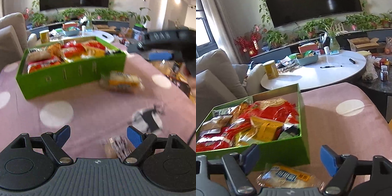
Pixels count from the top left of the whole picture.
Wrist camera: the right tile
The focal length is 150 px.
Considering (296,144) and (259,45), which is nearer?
(296,144)

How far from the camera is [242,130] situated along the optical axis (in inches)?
11.05

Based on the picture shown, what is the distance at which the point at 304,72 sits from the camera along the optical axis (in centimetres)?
94.5

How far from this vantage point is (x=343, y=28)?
7.320 feet

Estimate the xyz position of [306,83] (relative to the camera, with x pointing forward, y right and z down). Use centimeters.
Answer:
(78.8, 6.7, -7.7)

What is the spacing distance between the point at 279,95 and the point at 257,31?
219.1 cm

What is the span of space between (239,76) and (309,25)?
5.833 ft

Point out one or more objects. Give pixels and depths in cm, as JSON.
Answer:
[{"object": "yellow snack pack", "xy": [288, 177], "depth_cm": 18.8}, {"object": "round white table", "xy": [320, 74], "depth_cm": 84.6}]

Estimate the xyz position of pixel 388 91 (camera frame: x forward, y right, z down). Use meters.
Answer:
(0.666, 0.491, -0.045)

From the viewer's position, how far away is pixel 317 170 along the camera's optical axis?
0.223 meters

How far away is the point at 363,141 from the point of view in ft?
0.796

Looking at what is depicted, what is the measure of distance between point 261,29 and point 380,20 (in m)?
2.074

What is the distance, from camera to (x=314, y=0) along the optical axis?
2071mm

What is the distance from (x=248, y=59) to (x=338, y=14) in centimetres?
173.1

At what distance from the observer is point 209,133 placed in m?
0.297

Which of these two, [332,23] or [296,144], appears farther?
[332,23]

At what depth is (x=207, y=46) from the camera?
1893 millimetres

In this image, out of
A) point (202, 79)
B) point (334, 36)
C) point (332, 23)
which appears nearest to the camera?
point (202, 79)
